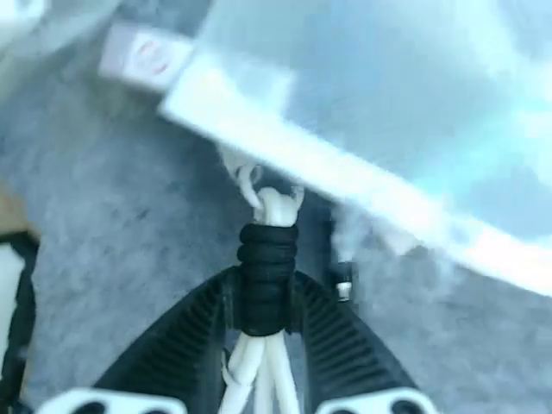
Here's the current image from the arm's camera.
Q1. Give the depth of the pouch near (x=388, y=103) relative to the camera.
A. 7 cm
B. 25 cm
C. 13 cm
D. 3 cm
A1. C

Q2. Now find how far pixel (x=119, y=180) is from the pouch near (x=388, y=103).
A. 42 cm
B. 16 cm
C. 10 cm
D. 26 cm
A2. C

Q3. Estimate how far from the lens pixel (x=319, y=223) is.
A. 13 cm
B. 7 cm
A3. A

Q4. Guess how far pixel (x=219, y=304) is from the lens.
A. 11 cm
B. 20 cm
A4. A

